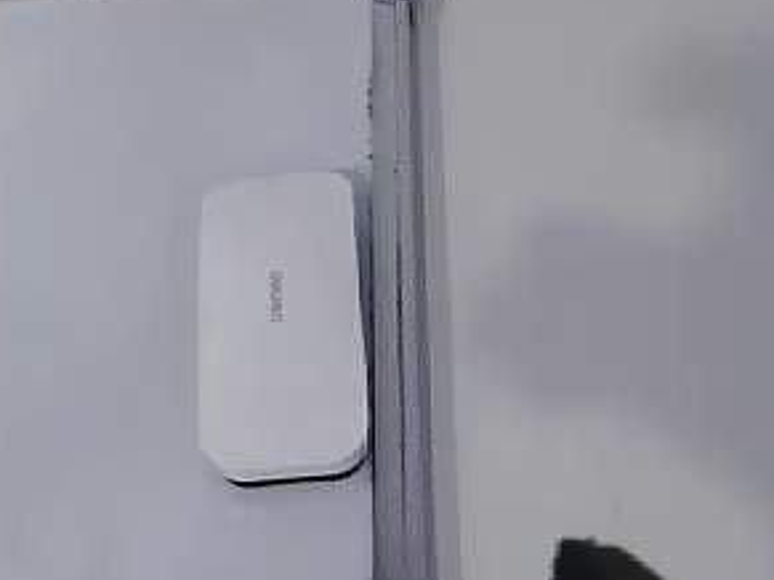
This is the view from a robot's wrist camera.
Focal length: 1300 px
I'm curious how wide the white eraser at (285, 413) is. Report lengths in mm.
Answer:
60
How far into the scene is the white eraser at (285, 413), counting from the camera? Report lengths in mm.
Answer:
466
